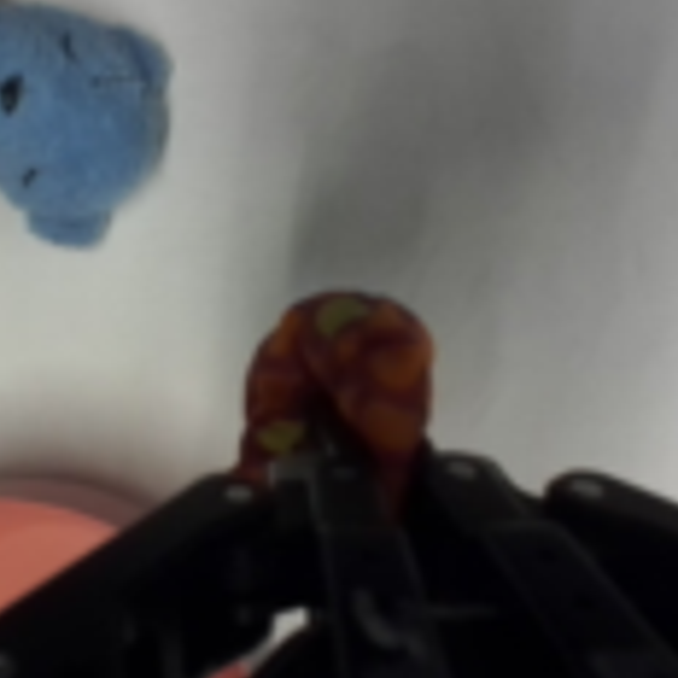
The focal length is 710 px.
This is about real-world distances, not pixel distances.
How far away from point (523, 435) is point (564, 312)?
0.051 meters

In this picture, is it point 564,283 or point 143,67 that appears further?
point 564,283

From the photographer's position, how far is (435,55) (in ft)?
0.856

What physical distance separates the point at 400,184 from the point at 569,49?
74 millimetres

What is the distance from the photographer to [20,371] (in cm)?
27.5

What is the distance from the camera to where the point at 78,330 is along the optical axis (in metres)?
0.273

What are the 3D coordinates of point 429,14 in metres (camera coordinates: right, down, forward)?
(0.031, -0.116, 0.258)

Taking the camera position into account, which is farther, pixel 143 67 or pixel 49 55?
pixel 143 67

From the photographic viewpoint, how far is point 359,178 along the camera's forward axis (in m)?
0.268

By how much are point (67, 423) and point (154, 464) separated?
40 millimetres

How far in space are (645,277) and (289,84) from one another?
151 mm

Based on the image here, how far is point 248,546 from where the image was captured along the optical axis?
4.27 inches

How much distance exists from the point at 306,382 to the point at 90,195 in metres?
0.128

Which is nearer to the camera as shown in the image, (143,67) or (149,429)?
(143,67)

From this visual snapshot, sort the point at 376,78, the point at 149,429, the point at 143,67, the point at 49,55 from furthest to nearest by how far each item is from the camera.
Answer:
the point at 149,429 → the point at 376,78 → the point at 143,67 → the point at 49,55

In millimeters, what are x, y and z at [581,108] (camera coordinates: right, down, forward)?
(86, -83, 268)

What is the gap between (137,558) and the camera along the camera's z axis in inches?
3.79

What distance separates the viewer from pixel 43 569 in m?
0.286

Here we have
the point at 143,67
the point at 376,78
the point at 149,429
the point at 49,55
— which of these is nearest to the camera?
the point at 49,55

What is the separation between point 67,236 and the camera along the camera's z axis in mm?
251

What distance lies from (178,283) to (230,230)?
0.029m

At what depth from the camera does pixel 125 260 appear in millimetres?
269

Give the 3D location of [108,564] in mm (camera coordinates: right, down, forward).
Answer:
(-32, 31, 95)
